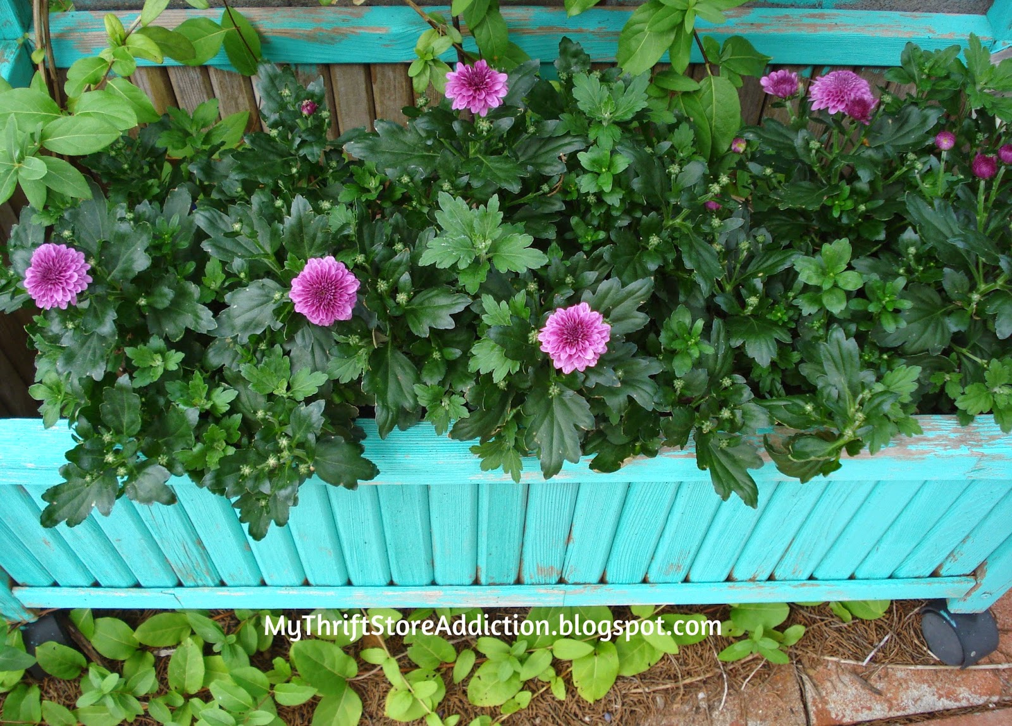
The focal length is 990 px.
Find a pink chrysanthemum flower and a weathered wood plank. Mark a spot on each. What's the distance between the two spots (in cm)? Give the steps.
Pink chrysanthemum flower: pixel (575, 337), depth ≈ 64.9 cm
Weathered wood plank: pixel (488, 599), depth ≈ 92.7 cm
Gap across the image ≈ 24.7 cm
Depth gap = 92.7 - 64.9 = 27.8 cm
Straight-line distance = √(gap across the image² + depth gap²) = √(24.7² + 27.8²) = 37.2 cm
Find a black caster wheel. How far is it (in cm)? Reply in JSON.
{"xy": [959, 634], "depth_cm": 96.1}
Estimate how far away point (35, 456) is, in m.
0.74
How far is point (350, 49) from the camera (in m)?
0.89
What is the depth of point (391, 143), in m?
0.74
